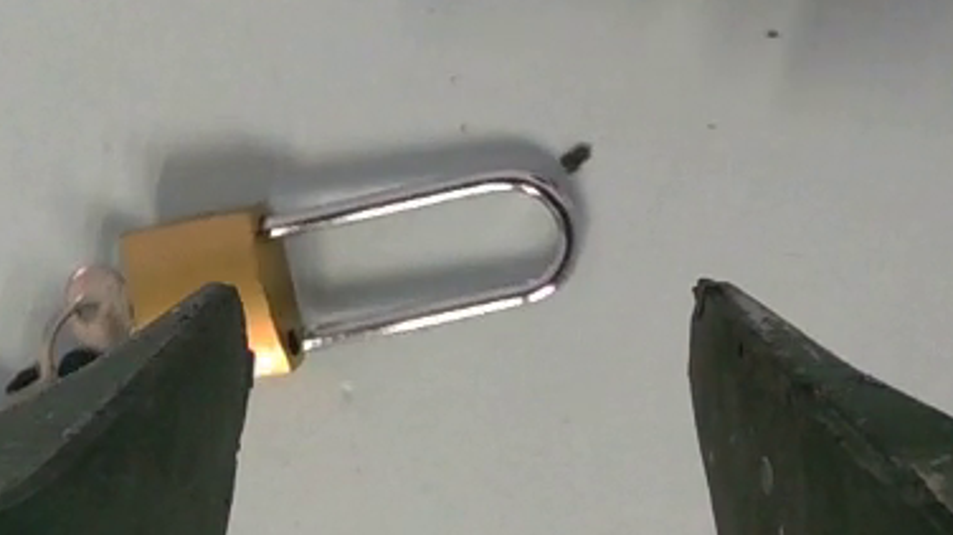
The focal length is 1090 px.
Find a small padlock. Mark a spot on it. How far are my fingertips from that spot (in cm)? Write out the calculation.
Where the fingertips would meet: pixel (469, 310), depth: about 14.9 cm
Small padlock: pixel (206, 249), depth: about 18.8 cm
Forward = object depth - fingertip depth = 18.8 - 14.9 = 3.9 cm
Right of the fingertips: about -4.5 cm
Down from the fingertips: about -0.6 cm
Distance = sqrt(forward^2 + right^2 + down^2) = sqrt(3.9^2 + (-4.5)^2 + (-0.6)^2) = 6.0 cm
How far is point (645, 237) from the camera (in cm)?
18.2
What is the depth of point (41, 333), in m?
0.213
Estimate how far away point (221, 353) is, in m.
0.131
